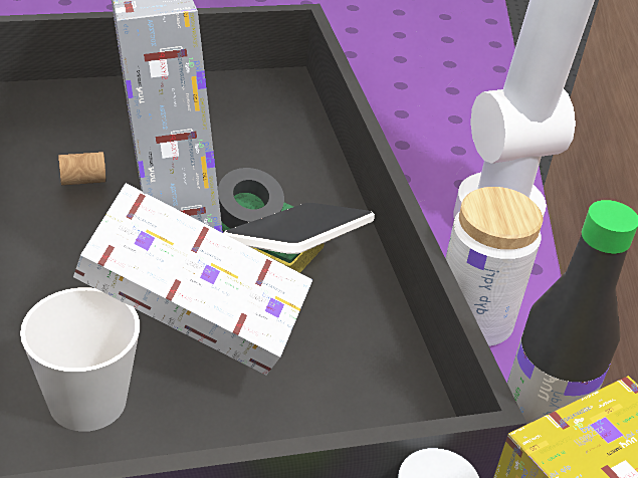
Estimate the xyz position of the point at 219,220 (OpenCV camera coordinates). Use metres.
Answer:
(-0.076, -0.014, 0.760)

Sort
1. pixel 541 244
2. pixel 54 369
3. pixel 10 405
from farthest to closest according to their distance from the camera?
pixel 541 244, pixel 10 405, pixel 54 369

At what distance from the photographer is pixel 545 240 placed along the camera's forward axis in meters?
0.948

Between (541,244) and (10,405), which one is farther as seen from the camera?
(541,244)

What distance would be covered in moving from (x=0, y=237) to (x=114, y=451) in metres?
0.262

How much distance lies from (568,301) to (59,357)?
1.222 ft

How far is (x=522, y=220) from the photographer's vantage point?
2.519 feet

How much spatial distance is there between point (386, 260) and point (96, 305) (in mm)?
282

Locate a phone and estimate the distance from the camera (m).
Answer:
(299, 227), 0.790 m

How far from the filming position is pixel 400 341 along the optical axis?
82.5cm

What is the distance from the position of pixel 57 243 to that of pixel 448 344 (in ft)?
1.172

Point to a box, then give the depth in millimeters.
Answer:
(194, 279), 712 millimeters

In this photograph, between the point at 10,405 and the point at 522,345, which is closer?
the point at 522,345

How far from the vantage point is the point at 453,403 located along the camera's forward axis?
0.773 meters

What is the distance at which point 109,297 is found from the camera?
0.726 m

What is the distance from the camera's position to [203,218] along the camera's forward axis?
29.77 inches

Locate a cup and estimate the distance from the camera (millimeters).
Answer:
(81, 342), 749 millimeters

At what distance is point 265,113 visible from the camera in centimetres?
106.5

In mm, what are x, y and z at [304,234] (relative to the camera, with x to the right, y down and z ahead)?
(-11, -3, 768)

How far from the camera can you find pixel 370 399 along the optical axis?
0.775 meters
